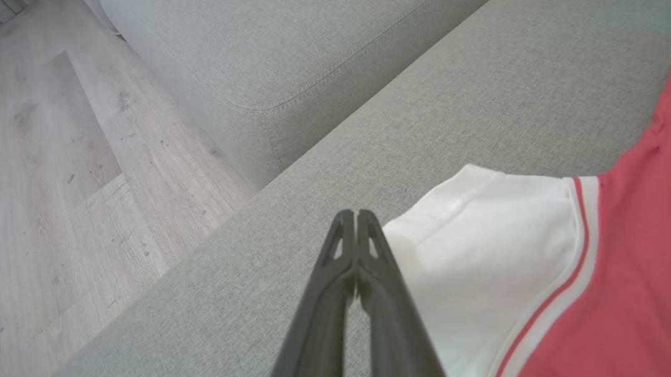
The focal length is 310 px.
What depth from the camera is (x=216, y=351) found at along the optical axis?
196 mm

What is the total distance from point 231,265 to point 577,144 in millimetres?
266

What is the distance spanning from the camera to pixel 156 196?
2.720 ft

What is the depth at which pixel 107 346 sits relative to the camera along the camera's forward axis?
237 mm

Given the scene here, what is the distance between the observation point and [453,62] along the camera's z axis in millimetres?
297

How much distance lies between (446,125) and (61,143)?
4.463ft

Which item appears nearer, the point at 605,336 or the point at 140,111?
the point at 605,336

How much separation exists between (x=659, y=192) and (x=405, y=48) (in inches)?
13.93

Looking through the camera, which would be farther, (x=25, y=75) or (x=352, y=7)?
(x=25, y=75)

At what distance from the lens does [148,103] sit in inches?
42.93

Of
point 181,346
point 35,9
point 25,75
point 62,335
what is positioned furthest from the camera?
point 35,9

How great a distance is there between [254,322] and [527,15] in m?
0.387

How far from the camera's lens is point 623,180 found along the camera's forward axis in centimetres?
16.2

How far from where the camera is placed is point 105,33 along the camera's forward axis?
1.553m

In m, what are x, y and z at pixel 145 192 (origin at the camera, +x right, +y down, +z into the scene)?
(-0.514, 0.010, 0.848)

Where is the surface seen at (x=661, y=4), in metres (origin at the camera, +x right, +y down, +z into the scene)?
(0.313, -0.178, 0.258)

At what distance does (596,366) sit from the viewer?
12.8cm

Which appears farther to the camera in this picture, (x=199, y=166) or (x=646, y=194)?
(x=199, y=166)

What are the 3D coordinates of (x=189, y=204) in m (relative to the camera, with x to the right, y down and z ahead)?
(-0.366, 0.040, 0.786)

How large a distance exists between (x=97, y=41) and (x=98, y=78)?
390mm

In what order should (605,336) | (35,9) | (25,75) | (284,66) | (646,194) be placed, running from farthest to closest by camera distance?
(35,9), (25,75), (284,66), (646,194), (605,336)

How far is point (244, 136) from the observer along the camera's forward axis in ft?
1.372

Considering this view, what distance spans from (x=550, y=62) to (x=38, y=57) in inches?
91.10
